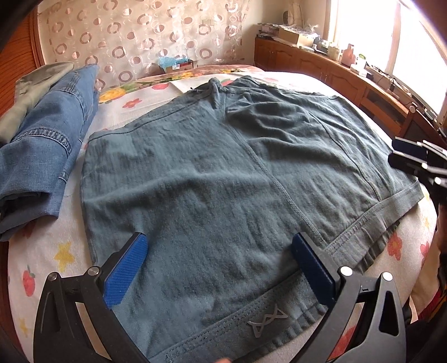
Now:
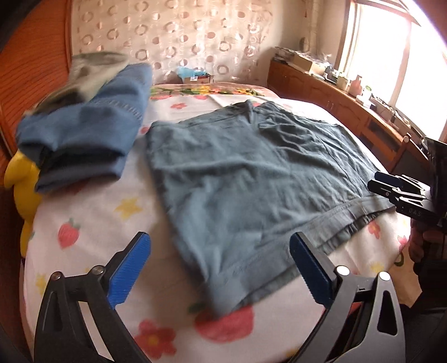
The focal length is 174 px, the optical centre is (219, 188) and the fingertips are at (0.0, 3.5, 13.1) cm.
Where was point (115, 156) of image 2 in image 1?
[45, 194]
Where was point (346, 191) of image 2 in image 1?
[359, 196]
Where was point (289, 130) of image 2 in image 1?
[270, 111]
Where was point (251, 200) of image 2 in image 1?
[199, 244]
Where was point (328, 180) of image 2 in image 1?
[332, 183]
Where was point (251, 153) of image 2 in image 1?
[208, 156]
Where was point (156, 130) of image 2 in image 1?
[92, 145]
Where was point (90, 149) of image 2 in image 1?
[19, 194]
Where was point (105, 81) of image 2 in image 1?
[28, 106]
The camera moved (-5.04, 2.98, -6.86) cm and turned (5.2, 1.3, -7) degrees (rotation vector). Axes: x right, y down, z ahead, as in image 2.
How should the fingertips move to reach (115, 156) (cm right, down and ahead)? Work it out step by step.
In image 1: (45, 194)
Lens distortion: too large to triangulate
Depth: about 16.1 cm
Right of the camera: about -11.1 cm
Down from the camera: about -3.5 cm
Offset = (right, down, depth) - fingertips = (-11.1, -3.5, 16.1) - (0.0, 3.5, 13.1) = (-11.1, -7.0, 3.0) cm
Would closing now pinch that exact spot? no
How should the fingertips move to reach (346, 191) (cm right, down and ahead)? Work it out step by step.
In image 1: (359, 196)
Lens distortion: too large to triangulate
Depth: about 18.9 cm
Right of the camera: about 17.3 cm
Down from the camera: about 0.4 cm
Offset = (right, down, depth) - fingertips = (17.3, 0.4, 18.9) - (0.0, 3.5, 13.1) = (17.3, -3.1, 5.8) cm
Would closing now pinch that exact spot? no
